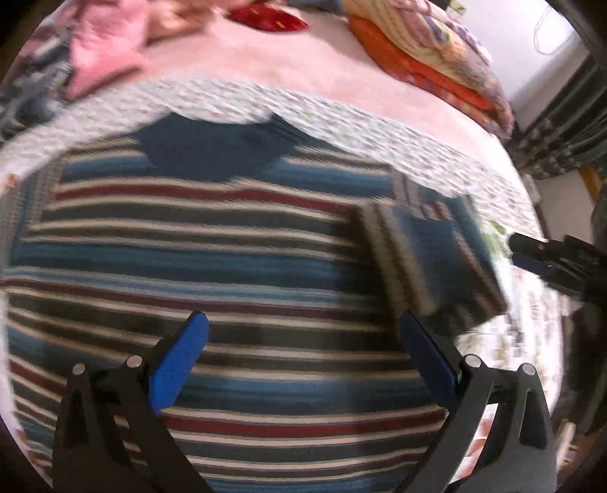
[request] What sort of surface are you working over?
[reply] A bed with a patterned cover
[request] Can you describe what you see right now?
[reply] I see a striped long-sleeved top in blue, dark green, cream and red spread out in front of my gripper, with one sleeve folded in and piles of other fabric behind it.
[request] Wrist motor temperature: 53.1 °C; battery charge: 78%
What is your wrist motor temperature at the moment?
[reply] 53.1 °C
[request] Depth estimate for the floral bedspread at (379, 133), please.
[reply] ~31.9 centimeters
